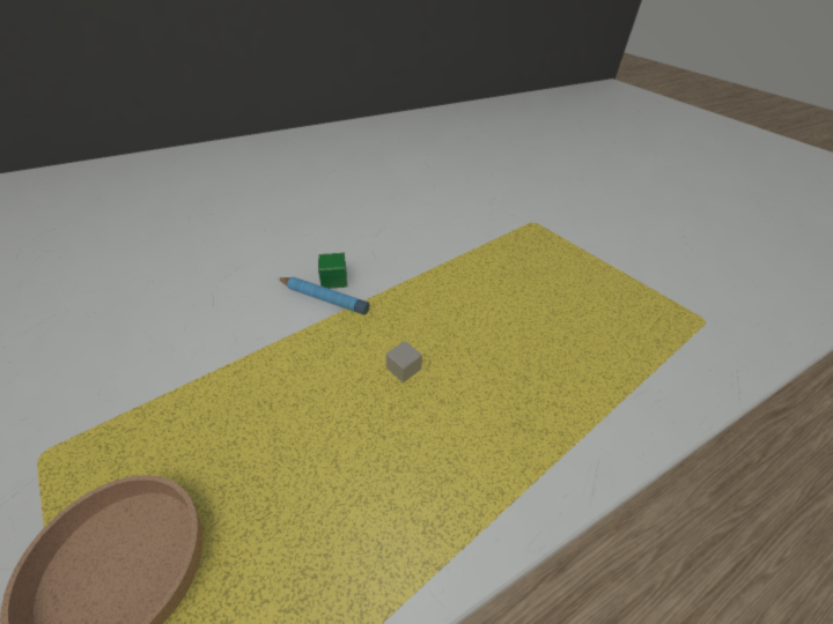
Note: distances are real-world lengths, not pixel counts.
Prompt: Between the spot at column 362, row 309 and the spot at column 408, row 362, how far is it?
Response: about 9.4 centimetres

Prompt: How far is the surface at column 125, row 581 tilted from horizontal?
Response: about 0°

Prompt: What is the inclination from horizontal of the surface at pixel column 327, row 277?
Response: about 90°

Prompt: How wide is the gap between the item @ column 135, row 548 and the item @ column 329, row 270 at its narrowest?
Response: about 23.6 centimetres

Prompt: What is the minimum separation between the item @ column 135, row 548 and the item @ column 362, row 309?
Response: about 21.5 centimetres

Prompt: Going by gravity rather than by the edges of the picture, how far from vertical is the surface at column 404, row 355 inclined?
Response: about 90°

